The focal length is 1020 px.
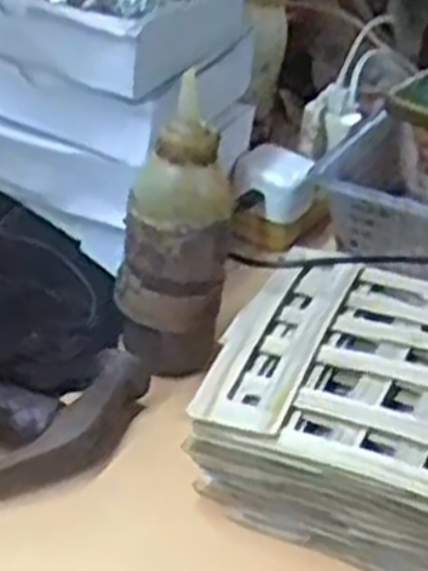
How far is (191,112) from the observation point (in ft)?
1.510

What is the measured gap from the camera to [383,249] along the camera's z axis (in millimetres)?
610

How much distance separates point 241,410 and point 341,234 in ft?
0.730

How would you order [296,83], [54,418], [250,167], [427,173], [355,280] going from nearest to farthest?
[54,418] → [355,280] → [250,167] → [427,173] → [296,83]

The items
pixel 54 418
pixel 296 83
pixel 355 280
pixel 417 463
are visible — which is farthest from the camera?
pixel 296 83

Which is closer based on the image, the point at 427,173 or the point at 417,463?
the point at 417,463

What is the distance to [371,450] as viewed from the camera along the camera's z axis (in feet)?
1.345

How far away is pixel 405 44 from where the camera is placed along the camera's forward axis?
1.474 m

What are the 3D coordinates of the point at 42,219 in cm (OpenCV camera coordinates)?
(-9.7, -3.6, 59.0)

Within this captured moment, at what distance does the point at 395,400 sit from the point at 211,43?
24.1cm

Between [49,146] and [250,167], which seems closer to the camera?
[49,146]

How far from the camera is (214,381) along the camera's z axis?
44.0cm

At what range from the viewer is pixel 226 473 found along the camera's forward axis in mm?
424

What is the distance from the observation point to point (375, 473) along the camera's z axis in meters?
0.399

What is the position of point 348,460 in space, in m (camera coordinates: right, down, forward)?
(0.055, 0.071, 0.404)

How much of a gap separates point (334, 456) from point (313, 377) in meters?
0.053

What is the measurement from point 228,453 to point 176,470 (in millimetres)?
47

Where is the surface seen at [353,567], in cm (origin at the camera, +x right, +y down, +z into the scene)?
(5.9, 11.9, 41.7)

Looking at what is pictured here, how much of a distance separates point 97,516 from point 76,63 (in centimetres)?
22.5

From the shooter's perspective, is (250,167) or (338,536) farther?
(250,167)

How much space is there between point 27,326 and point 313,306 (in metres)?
0.150

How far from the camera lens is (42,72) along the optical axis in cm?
54.9

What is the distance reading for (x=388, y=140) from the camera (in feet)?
2.407
